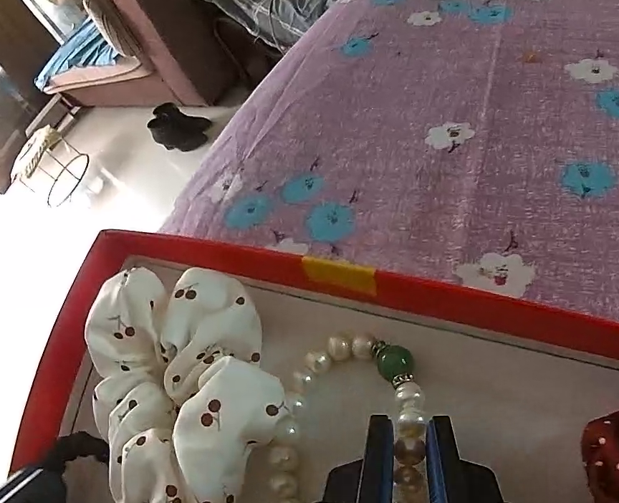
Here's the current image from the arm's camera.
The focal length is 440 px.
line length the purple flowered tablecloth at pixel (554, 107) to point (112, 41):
172.9 cm
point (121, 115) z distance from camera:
219.3 cm
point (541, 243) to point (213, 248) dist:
12.2 cm
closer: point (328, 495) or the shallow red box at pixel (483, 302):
point (328, 495)
